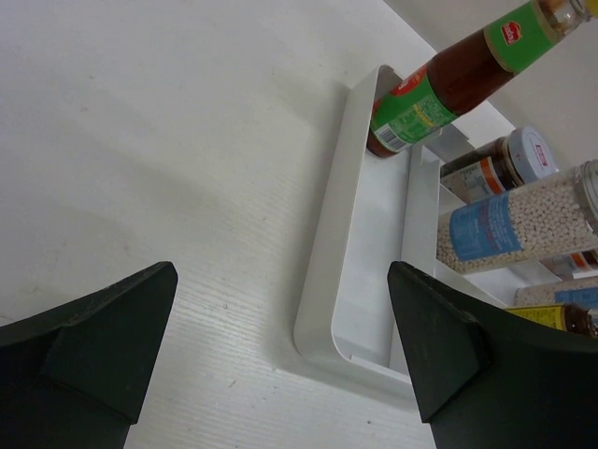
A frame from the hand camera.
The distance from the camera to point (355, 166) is 275 mm.
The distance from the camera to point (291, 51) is 333 mm.
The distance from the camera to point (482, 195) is 345 mm.
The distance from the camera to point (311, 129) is 317 mm.
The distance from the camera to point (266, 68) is 309 mm.
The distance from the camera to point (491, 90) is 269 mm.
